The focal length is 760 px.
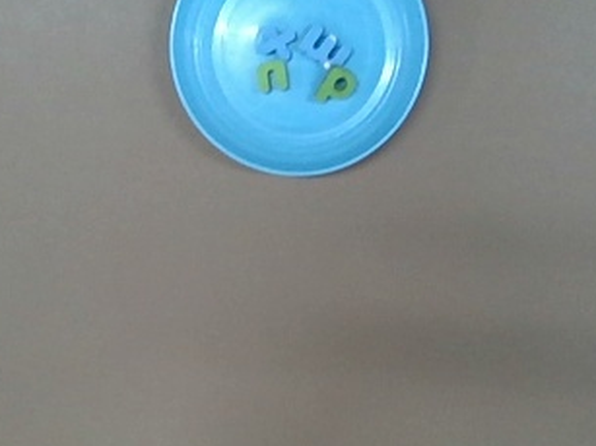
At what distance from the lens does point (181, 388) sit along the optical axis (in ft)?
2.143

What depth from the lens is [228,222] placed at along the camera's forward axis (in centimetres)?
62.9

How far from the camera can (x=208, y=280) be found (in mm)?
637

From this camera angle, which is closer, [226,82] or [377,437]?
[226,82]

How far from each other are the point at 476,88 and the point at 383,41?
8.6cm

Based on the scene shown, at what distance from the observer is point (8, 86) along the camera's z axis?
0.605m

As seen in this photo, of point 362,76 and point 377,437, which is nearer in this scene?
point 362,76

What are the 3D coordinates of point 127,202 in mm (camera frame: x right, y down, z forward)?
(-143, -17, 624)

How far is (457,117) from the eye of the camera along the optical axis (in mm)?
620

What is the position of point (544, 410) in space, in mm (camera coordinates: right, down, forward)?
(214, 163, 665)

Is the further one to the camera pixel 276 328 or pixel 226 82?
pixel 276 328

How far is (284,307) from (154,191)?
0.484ft

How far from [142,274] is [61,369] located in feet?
0.374

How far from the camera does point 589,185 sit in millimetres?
633

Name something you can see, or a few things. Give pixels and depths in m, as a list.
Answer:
- blue plate [214,86]: 0.599 m

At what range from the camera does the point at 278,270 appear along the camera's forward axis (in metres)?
0.637

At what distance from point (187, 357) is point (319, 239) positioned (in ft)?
0.506

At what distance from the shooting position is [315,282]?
640 mm
